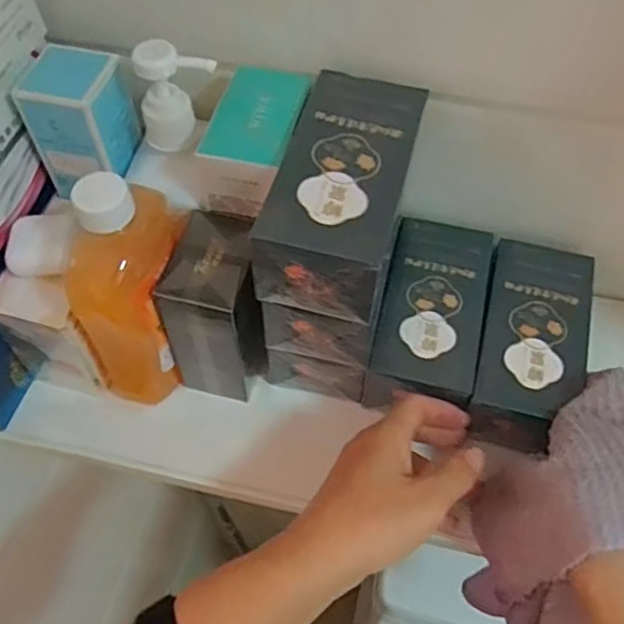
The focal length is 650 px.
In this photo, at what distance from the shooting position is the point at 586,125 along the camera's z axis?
46.6cm

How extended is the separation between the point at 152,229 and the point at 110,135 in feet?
0.260

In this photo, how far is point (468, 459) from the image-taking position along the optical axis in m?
0.374

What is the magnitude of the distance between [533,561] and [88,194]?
0.314 m

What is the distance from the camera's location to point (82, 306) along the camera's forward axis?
1.220ft

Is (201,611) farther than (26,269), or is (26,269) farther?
(26,269)

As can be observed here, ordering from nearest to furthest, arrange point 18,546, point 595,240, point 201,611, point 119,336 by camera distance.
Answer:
point 201,611
point 119,336
point 595,240
point 18,546

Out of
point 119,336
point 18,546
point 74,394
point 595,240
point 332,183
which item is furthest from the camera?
point 18,546

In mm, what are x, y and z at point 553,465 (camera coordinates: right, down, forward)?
(132, 84, 354)

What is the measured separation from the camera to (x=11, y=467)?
1.734ft

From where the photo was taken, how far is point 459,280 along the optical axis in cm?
44.8

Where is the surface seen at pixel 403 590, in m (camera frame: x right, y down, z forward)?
(0.128, 0.386, 0.896)

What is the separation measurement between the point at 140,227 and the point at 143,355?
8.9 cm

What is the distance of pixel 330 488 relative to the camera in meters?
0.343

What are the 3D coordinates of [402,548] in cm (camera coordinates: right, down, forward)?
(4.6, 12.0, 32.8)

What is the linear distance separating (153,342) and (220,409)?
0.084 meters

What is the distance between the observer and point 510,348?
0.418m

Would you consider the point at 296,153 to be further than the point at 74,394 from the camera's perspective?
No

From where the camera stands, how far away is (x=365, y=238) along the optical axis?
320 mm

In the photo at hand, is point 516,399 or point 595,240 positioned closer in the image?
point 516,399

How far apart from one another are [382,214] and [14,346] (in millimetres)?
272

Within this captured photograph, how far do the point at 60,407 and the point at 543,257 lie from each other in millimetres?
353

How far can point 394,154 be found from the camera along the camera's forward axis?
1.148ft
